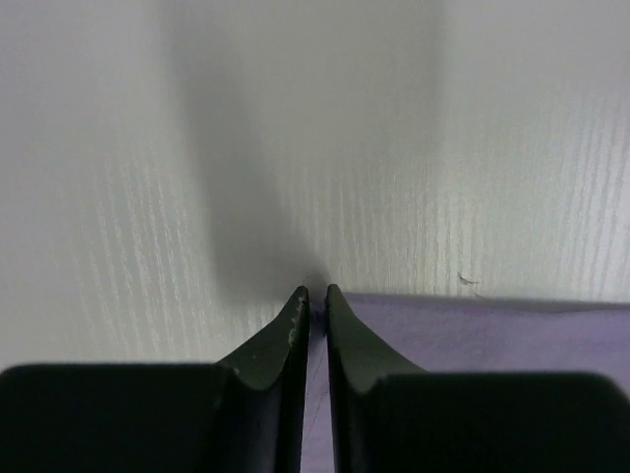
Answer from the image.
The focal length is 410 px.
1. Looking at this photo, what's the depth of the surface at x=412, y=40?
Approximately 4.9 inches.
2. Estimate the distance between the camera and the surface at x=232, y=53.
Approximately 4.9 inches.
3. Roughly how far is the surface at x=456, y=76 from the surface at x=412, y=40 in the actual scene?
Approximately 0.7 inches.
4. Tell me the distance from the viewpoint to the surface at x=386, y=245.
Approximately 5.8 inches.
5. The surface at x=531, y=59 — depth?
Approximately 5.1 inches.
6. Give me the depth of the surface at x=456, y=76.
Approximately 5.1 inches.
